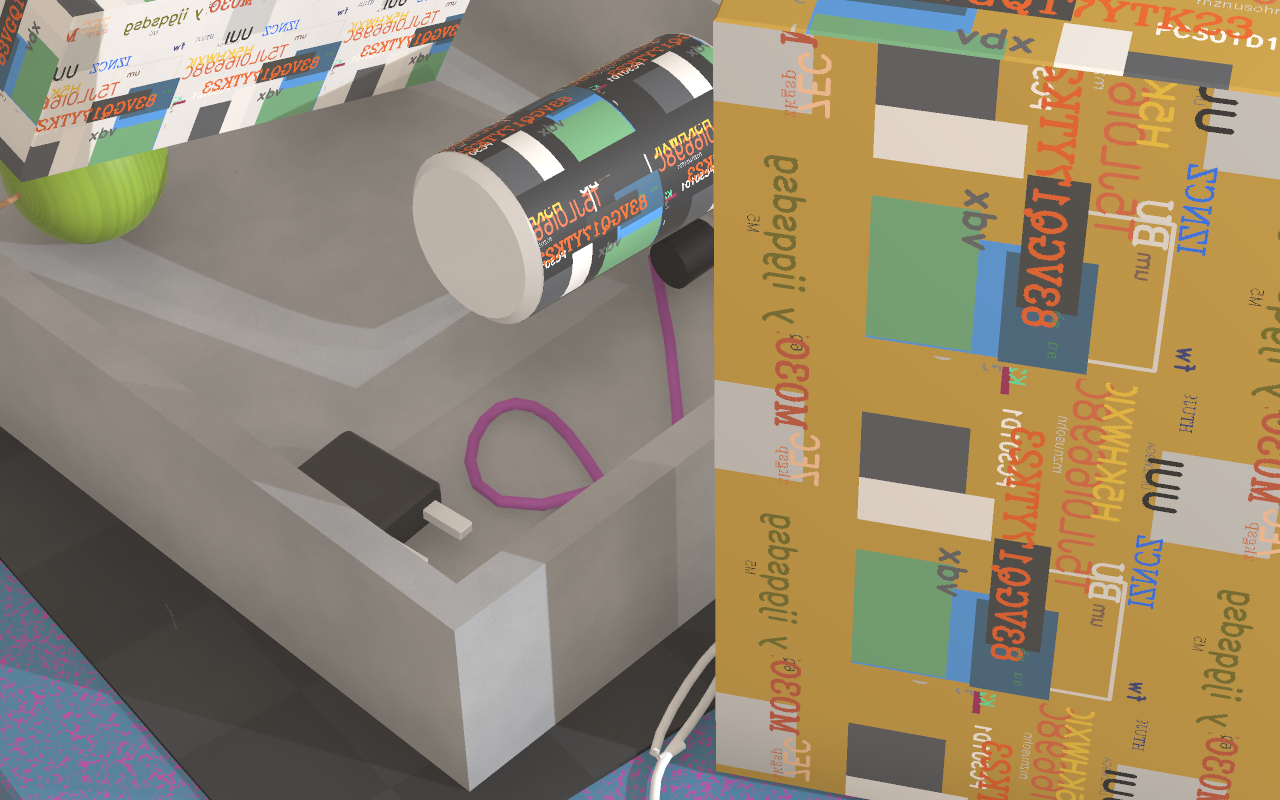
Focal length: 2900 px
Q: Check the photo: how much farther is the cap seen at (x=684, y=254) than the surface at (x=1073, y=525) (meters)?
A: 0.262
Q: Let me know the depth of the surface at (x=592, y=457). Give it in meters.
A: 1.016
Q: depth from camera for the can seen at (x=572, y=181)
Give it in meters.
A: 1.008
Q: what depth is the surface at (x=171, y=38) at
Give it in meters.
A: 1.023
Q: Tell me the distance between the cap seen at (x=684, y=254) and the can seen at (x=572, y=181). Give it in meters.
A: 0.075
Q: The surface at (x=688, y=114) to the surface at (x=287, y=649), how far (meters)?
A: 0.242
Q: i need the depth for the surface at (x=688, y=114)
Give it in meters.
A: 1.042
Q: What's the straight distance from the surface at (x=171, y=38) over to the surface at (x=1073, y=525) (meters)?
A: 0.393
